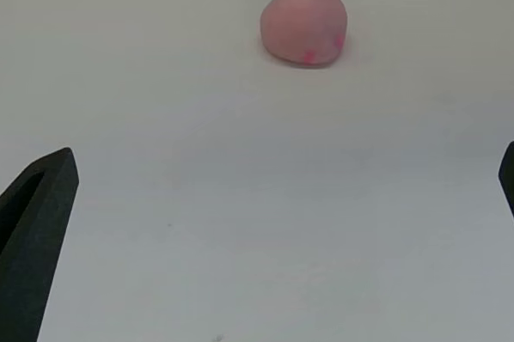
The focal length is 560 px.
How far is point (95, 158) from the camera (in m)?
0.349
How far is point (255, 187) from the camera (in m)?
0.332
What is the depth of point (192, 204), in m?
0.324
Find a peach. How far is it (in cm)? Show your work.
Position in the image: (303, 22)
Endpoints: (261, 17), (346, 31)
Size in pixels = √((346 - 261)² + (31 - 17)²) = 86 px
Real size ≈ 6.4 cm
Depth = focal length · real size / size in pixels = 560 · 6.4 / 86 = 41.7 cm
